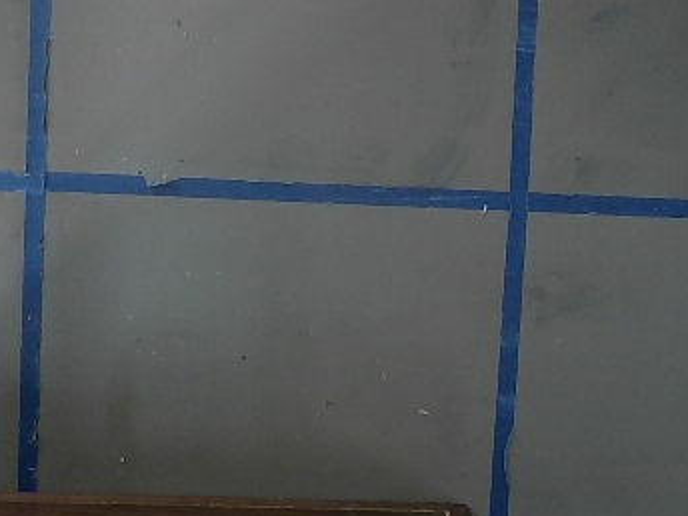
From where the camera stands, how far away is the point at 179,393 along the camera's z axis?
0.477 meters

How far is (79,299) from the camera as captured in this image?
47.1cm

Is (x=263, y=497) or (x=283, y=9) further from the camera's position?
(x=263, y=497)

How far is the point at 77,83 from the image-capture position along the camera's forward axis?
458 millimetres

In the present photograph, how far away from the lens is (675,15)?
0.452 metres

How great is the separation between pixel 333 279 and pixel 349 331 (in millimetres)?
28

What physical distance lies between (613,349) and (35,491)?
30.2 centimetres

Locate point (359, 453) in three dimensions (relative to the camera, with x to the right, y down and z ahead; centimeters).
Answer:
(0.8, 9.9, 48.0)

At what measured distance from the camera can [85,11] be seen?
0.454m

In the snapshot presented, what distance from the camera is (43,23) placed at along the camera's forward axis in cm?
45.4

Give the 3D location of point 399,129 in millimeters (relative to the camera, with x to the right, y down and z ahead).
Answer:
(27, -64, 460)

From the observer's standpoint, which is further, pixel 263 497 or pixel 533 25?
pixel 263 497

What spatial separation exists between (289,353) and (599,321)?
15.8cm

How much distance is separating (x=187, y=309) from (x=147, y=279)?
0.082 ft

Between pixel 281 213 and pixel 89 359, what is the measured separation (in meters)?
0.121

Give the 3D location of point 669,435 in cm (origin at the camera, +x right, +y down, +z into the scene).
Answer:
(16.8, 9.1, 47.8)

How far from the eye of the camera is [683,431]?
1.569 feet

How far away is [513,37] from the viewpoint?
454 millimetres

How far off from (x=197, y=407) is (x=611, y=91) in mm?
262

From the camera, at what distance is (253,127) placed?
0.460 metres
